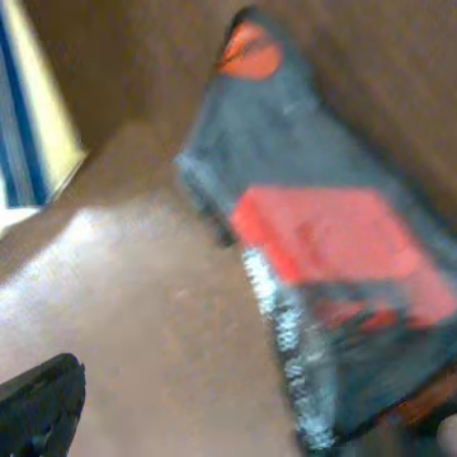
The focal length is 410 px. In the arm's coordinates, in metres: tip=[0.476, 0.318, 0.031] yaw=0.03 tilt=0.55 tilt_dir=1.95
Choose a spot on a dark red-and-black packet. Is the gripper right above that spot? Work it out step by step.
Dark red-and-black packet: pixel (348, 255)
Spot straight below the gripper: (289, 366)
Offset right in the picture ≈ 0.015 m
Offset up in the picture ≈ 0.029 m
Picture right, in the arm's axes = (cos(yaw), sin(yaw)) = (cos(0.03), sin(0.03)) = (1.000, 0.030)
Picture up, in the arm's axes = (-sin(yaw), cos(yaw)) = (-0.030, 1.000)
Move = offset right × picture right + offset up × picture up = 0.015 × (1.000, 0.030) + 0.029 × (-0.030, 1.000) = (0.014, 0.029) m
New position = tip + move = (0.476, 0.318) + (0.014, 0.029) = (0.490, 0.347) m
Length of the move = √(0.014² + 0.029²) = 0.032 m
Lined up (within 0.02 m)? 0.032 ≥ 0.02, so no
